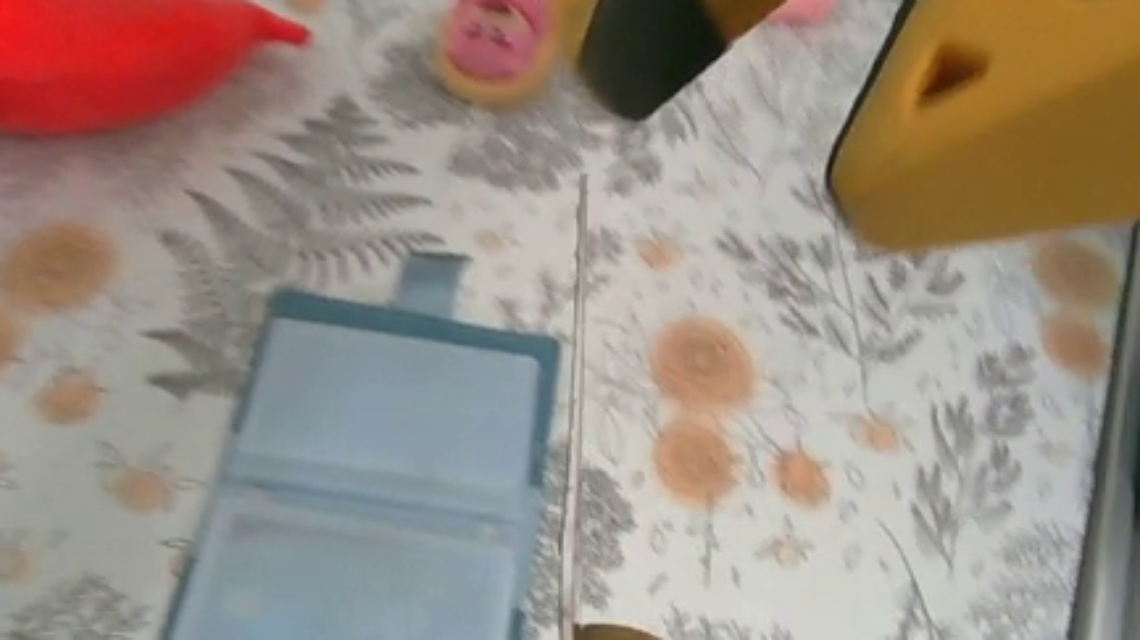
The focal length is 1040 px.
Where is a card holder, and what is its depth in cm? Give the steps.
Location: (362, 541)
Opposite edges: (215, 488), (523, 588)
Size in the image = √((523 - 215)² + (588 - 488)²) = 324 px
Real size ≈ 10.1 cm
Depth = focal length × real size / size in the image = 1040 × 10.1 / 324 = 32.4 cm
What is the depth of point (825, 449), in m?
0.373
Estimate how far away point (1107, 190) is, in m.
0.092
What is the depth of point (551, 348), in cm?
37.8
